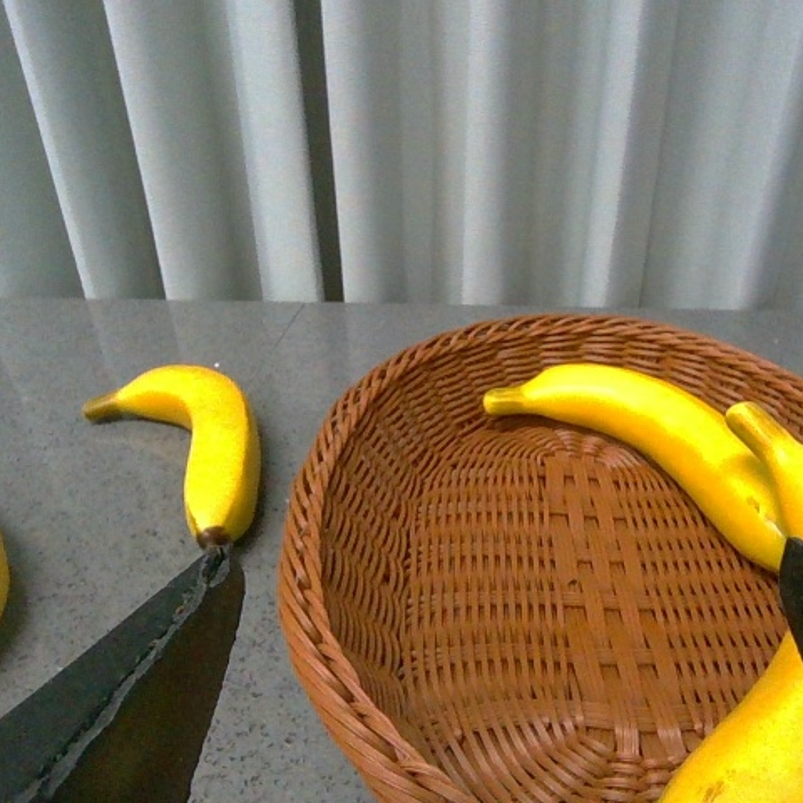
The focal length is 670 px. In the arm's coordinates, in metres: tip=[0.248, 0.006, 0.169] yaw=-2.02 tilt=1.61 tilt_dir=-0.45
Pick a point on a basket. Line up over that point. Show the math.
Basket: at (521, 619)
Where the gripper would land: below the picture
Gap right in the picture ≈ 0.023 m
Gap up in the picture ≈ 0.130 m
Picture right, in the arm's axes = (cos(yaw), sin(yaw)) = (cos(-2.02), sin(-2.02)) = (-0.434, -0.901)
Picture up, in the arm's axes = (-sin(yaw), cos(yaw)) = (0.901, -0.434)
Move = gap right × picture right + gap up × picture up = 0.023 × (-0.434, -0.901) + 0.130 × (0.901, -0.434) = (0.107, -0.077) m
Goal = tip + move = (0.248, 0.006) + (0.107, -0.077) = (0.355, -0.071) m
Length of the move = √(0.107² + (-0.077)²) = 0.132 m
Already lined up (within 0.02 m)? 0.132 ≥ 0.02, so no
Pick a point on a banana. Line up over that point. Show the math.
Banana: at (193, 397)
Where the gripper would land: below the picture
Gap right in the picture ≈ -0.160 m
Gap up in the picture ≈ 0.281 m
Picture right, in the arm's axes = (cos(yaw), sin(yaw)) = (cos(-2.02), sin(-2.02)) = (-0.434, -0.901)
Picture up, in the arm's axes = (-sin(yaw), cos(yaw)) = (0.901, -0.434)
Move = gap right × picture right + gap up × picture up = -0.160 × (-0.434, -0.901) + 0.281 × (0.901, -0.434) = (0.323, 0.022) m
Goal = tip + move = (0.248, 0.006) + (0.323, 0.022) = (0.571, 0.028) m
Length of the move = √(0.323² + 0.022²) = 0.324 m
Already lined up (within 0.02 m)? 0.324 ≥ 0.02, so no
